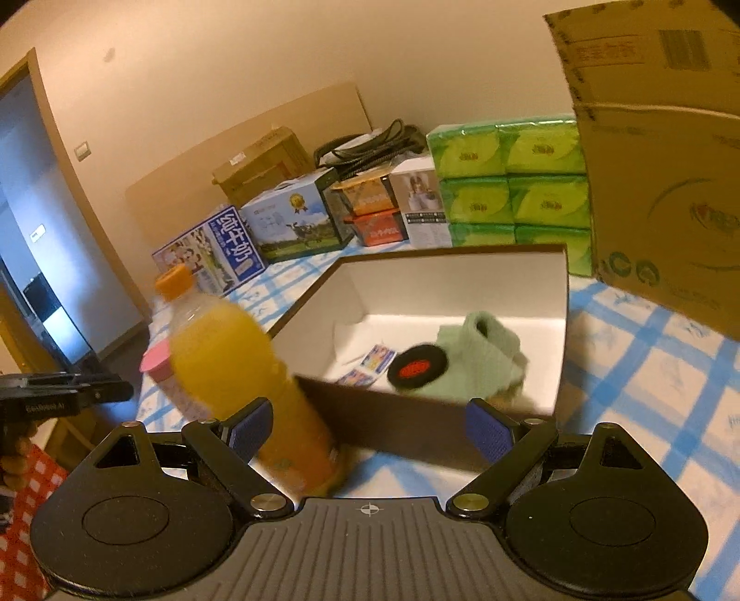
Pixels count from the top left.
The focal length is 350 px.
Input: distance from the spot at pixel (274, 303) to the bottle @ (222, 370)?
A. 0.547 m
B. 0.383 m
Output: A
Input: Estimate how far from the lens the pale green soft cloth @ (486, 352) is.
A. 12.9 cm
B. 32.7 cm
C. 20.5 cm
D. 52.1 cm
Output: B
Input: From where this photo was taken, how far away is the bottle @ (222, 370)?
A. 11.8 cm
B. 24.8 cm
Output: B
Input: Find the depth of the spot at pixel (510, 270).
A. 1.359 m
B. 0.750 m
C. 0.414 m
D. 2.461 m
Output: C
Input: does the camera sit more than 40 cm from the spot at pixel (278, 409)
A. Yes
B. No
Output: B
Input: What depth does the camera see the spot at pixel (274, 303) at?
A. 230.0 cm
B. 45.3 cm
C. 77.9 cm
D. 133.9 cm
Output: C
